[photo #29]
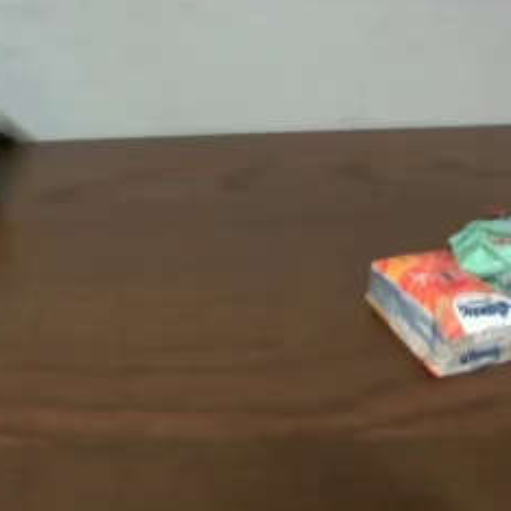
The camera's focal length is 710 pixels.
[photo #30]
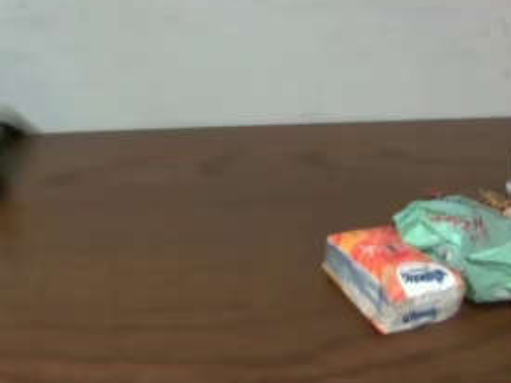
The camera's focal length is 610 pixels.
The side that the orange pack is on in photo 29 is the right.
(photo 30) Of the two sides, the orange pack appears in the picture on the right.
